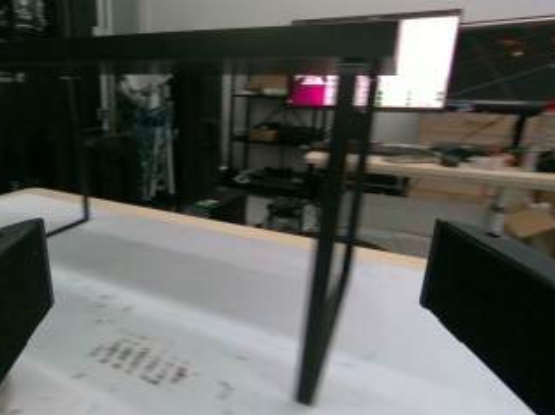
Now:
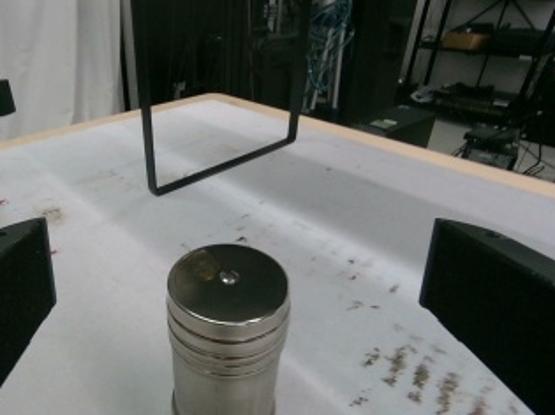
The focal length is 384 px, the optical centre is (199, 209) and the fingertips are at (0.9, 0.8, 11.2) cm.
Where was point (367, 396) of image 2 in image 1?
[86, 372]
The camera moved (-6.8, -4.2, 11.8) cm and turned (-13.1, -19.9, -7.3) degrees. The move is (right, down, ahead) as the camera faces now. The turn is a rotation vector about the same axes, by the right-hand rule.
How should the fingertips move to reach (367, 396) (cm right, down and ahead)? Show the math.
Same point in image 1: (86, 372)
Lens distortion: small
Corrected for the turn = (86, 372) rotated by (13.1, 19.9, 7.3) degrees = (213, 265)
Parallax in x = 213 - 367 = -154 px
Pixels from centre = 213 - 199 = 14 px
Depth = (focal length * move right - pixels from centre * move ahead) / parallax = (384 * (-6.8) - 14 * 11.8) / (-154) = (-2611.2 - 165.2) / (-154) = -2776.4 / (-154) = 18.0 cm
Right of the camera ≈ 8.0 cm
Down from the camera ≈ 9.0 cm
Offset = (right, down, depth) - fingertips = (8.0, 9.0, 18.0) - (0.9, 0.8, 11.2) = (7.1, 8.2, 6.8) cm
Would closing now pinch that exact spot? no
